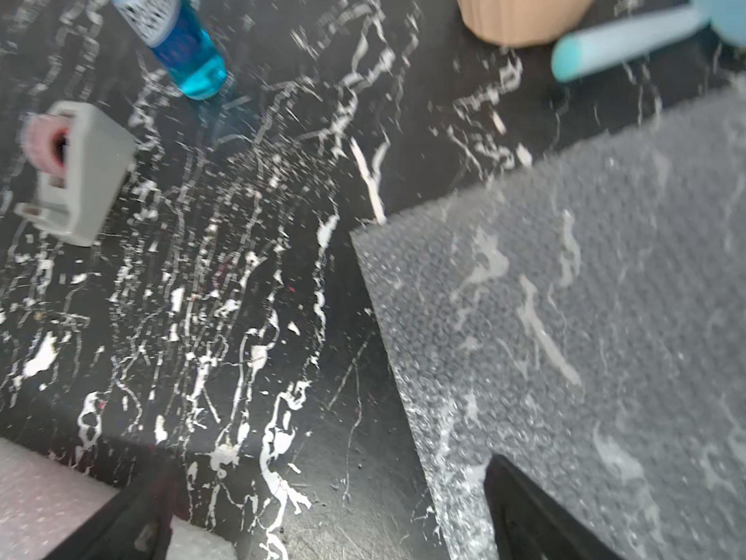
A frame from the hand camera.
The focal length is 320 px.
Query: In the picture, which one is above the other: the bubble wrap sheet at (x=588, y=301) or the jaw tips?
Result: The bubble wrap sheet at (x=588, y=301).
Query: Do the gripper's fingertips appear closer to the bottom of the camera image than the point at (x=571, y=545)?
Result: No.
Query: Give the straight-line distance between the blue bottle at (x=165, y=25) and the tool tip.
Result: 0.332 m.
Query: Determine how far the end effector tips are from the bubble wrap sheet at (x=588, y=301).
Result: 0.213 m.
